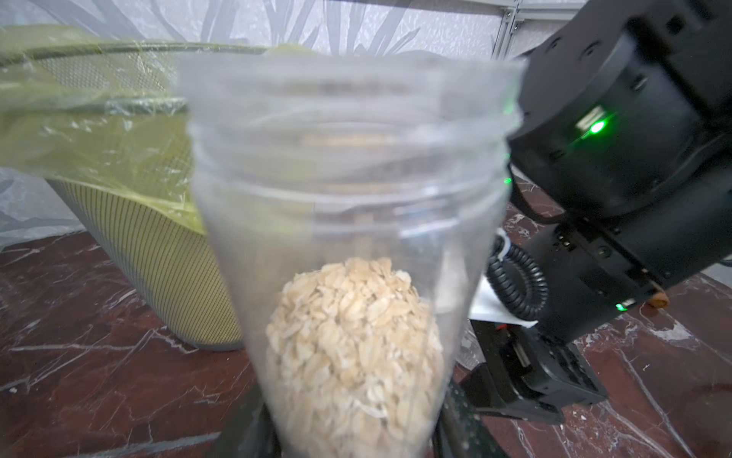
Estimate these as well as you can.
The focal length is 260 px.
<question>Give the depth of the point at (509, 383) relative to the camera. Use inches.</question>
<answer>Roughly 5.3in.</answer>
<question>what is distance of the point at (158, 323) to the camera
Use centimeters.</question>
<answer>34.7cm, roughly.</answer>
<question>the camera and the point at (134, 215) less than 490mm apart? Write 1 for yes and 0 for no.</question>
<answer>1</answer>
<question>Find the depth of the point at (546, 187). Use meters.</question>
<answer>It's 0.118m away.</answer>
